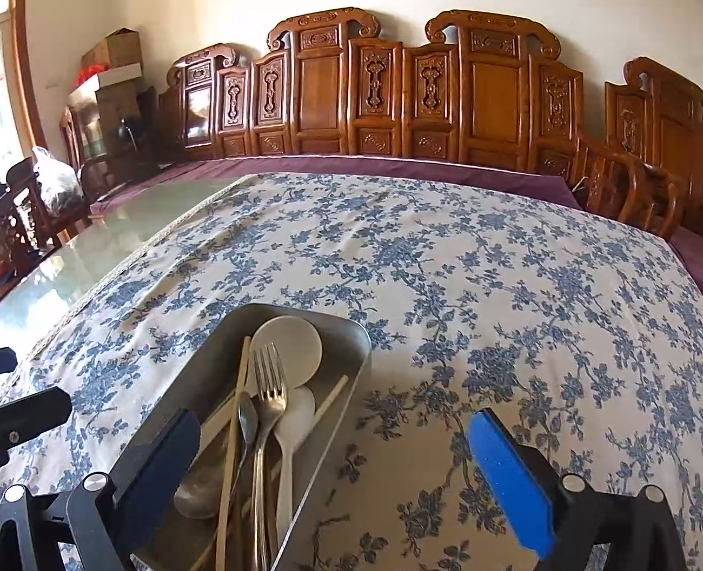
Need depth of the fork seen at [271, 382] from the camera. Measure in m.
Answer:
0.234
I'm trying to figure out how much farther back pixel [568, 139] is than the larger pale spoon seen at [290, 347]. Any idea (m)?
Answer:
0.717
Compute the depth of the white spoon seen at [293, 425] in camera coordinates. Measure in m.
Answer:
0.214
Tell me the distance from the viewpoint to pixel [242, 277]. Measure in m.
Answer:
0.399
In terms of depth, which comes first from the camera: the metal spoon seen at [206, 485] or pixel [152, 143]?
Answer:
metal spoon seen at [206, 485]
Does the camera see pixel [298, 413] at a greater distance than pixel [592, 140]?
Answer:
no
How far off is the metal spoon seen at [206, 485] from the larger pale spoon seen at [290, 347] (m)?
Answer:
0.122
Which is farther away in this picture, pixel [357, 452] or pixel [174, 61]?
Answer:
pixel [174, 61]
